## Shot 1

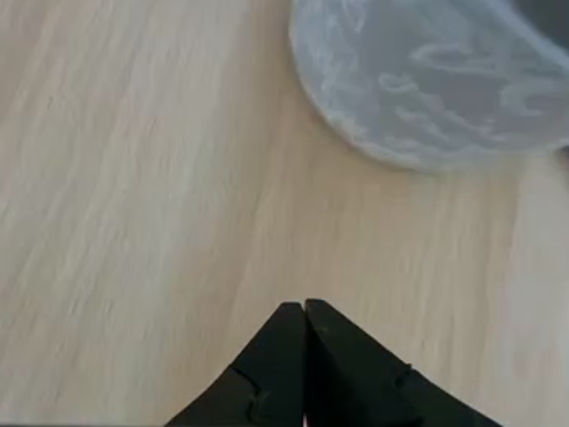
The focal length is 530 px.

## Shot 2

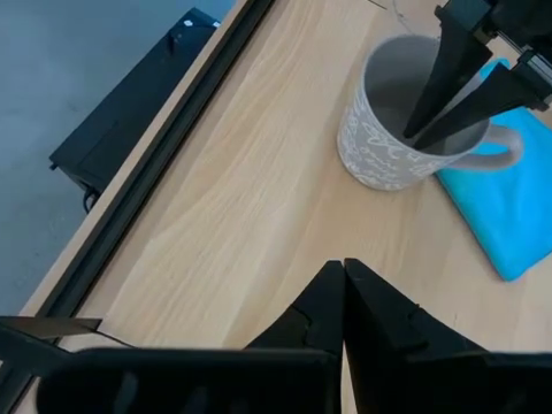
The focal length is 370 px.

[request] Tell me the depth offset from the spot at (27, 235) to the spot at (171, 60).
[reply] -31.2 cm.
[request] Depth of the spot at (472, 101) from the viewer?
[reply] 21.6 cm.
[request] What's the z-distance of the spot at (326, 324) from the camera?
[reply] 6.5 cm.
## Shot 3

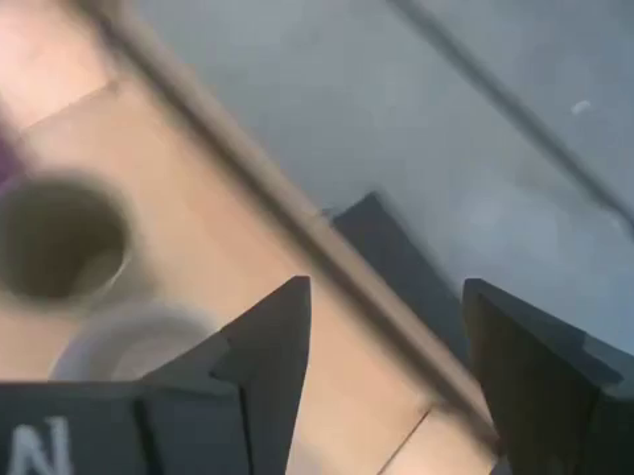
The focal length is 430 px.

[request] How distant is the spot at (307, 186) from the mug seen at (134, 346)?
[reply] 114.6 cm.
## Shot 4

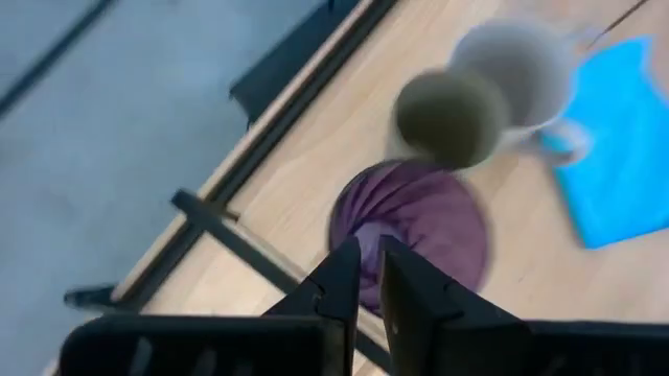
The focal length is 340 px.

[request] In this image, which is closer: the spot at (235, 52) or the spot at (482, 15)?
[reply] The spot at (482, 15).
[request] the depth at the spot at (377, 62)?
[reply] 38.1 cm.
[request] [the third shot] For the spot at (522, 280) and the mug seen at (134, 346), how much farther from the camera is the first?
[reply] 115.9 cm.
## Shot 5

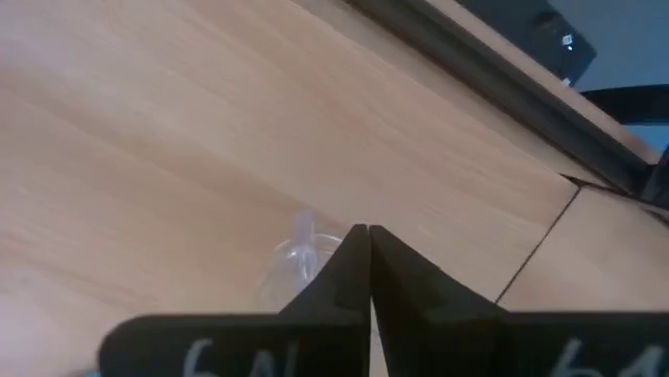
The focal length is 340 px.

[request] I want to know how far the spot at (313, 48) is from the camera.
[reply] 17.2 cm.
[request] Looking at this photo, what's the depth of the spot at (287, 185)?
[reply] 18.8 cm.
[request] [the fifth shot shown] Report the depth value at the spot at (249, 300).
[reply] 20.2 cm.
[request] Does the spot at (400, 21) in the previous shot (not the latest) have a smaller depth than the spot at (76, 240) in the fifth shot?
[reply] Nope.
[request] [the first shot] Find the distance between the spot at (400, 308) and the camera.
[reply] 17.2 cm.
